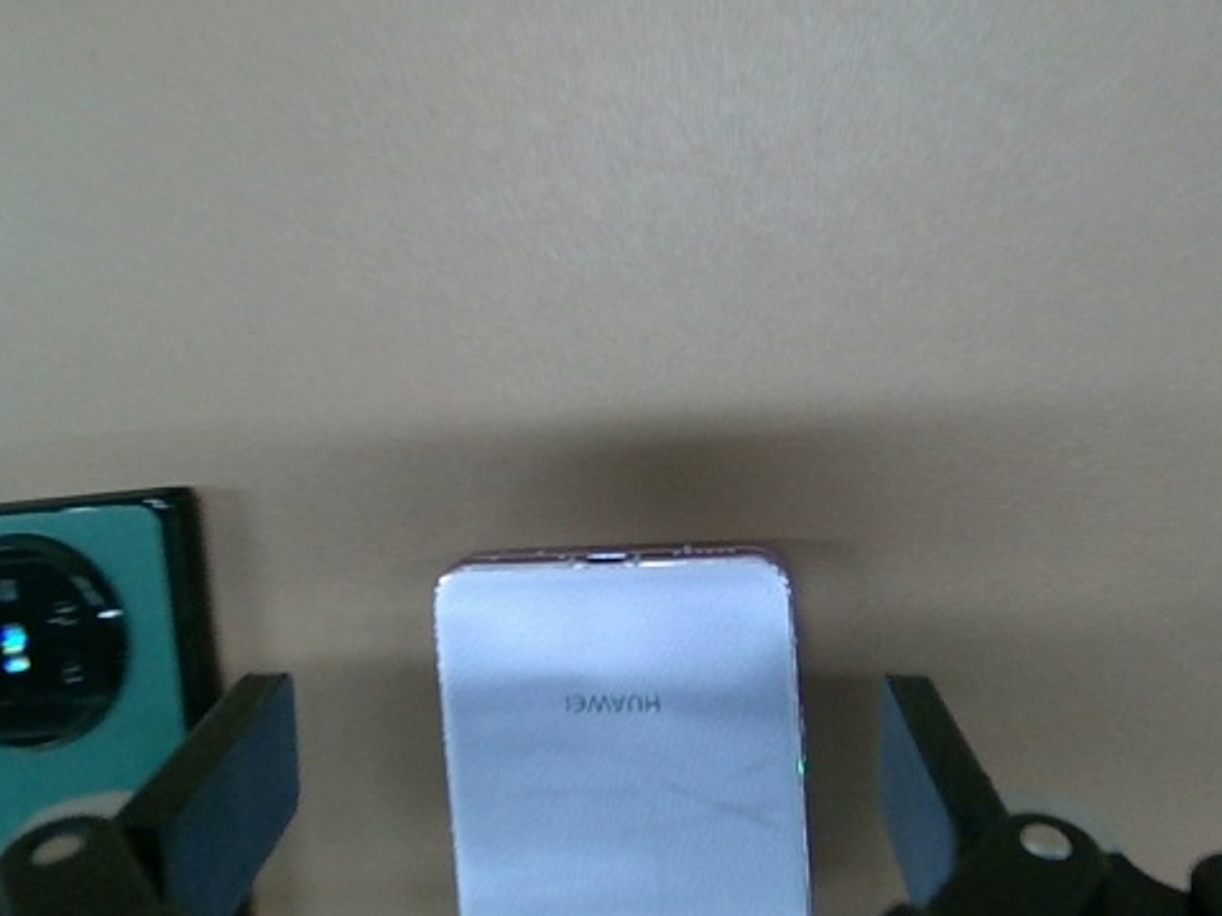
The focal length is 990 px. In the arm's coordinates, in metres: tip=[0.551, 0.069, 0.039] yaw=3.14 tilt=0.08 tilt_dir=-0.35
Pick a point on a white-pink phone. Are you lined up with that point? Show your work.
White-pink phone: at (618, 738)
Spot straight below the gripper: (605, 646)
Gap right in the image ≈ 0.002 m
Gap up in the image ≈ -0.017 m
Image right, in the arm's axes = (cos(yaw), sin(yaw)) = (cos(3.14), sin(3.14)) = (-1.000, 0.002)
Image up, in the arm's axes = (-sin(yaw), cos(yaw)) = (-0.002, -1.000)
Move = gap right × image right + gap up × image up = 0.002 × (-1.000, 0.002) + (-0.017) × (-0.002, -1.000) = (-0.002, 0.017) m
New position = tip + move = (0.551, 0.069) + (-0.002, 0.017) = (0.549, 0.086) m
Distance to move = √((-0.002)² + 0.017²) = 0.017 m
Lined up (within 0.02 m)? 0.017 < 0.02, so yes
